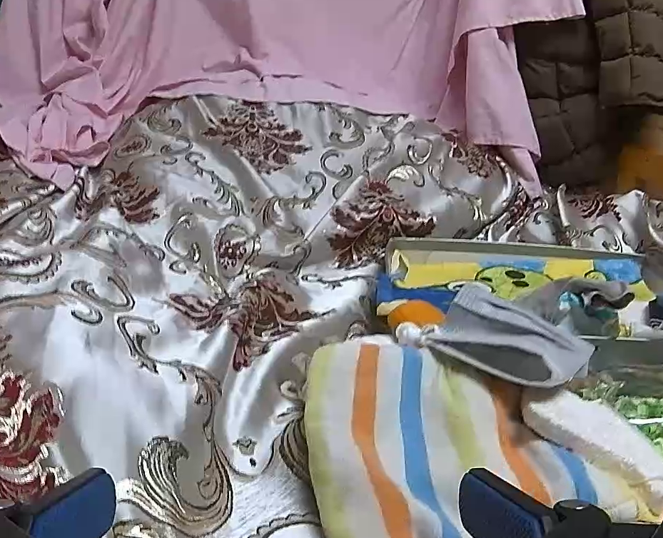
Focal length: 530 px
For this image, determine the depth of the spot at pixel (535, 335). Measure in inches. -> That's 10.7 in.
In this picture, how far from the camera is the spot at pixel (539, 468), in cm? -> That's 21.4 cm.
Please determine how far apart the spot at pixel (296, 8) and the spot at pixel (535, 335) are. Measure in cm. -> Somewhere around 103.1 cm.
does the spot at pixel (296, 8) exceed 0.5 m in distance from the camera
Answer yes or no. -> Yes.
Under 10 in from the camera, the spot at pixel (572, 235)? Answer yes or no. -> No.
